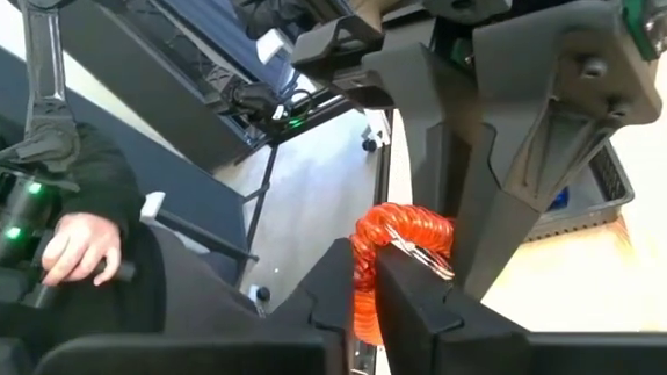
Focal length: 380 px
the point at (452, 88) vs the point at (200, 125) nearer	the point at (452, 88)
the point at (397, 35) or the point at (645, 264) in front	the point at (397, 35)
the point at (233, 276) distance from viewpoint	207.6 centimeters
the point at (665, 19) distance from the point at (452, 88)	5.2 centimeters
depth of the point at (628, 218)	29.4 centimeters
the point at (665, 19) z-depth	8.7 centimeters
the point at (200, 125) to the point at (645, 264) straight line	283.3 centimeters
